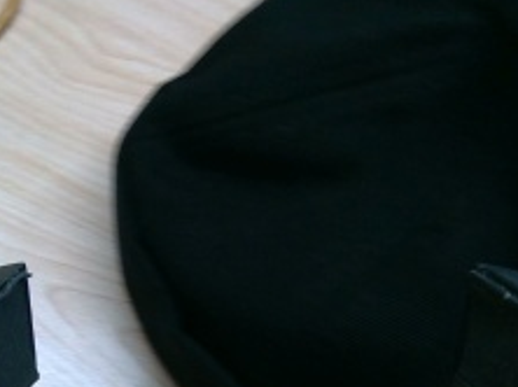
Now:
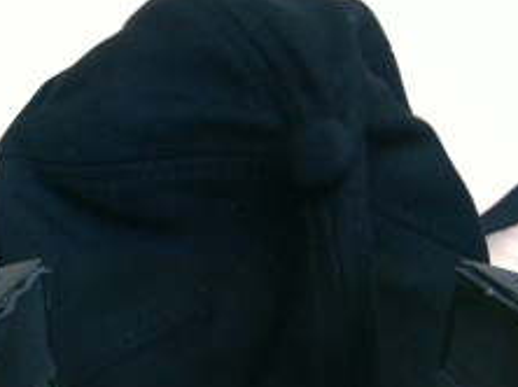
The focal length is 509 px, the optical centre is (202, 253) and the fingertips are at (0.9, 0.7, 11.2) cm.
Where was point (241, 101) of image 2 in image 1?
[427, 9]
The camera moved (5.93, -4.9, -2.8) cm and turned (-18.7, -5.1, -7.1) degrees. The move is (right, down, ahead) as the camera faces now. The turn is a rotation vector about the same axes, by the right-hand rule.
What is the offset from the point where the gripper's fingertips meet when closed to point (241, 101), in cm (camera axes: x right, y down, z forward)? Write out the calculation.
In image 1: (427, 9)
Lens distortion: small
Corrected for the turn = (427, 9) rotated by (18.7, 5.1, 7.1) degrees = (602, -220)
Shift in x = 602 - 241 = 361 px
Pixels from centre = 602 - 202 = 400 px
Depth = (focal length × move right - pixels from centre × move ahead) / shift = (509 × 5.93 - 400 × (-2.8)) / 361 = (3018.37 - (-1120)) / 361 = 4138.37 / 361 = 11.5 cm
Right of the camera = (x - centre x) × depth / focal length = (241 - 202) × 11.5 / 509 = 0.9 cm
Down from the camera = (y - centre y) × depth / focal length = (101 - 253) × 11.5 / 509 = -3.4 cm
Offset = (right, down, depth) - fingertips = (0.9, -3.4, 11.5) - (0.9, 0.7, 11.2) = (0.0, -4.1, 0.3) cm
Would the fingertips close on that exact spot? no
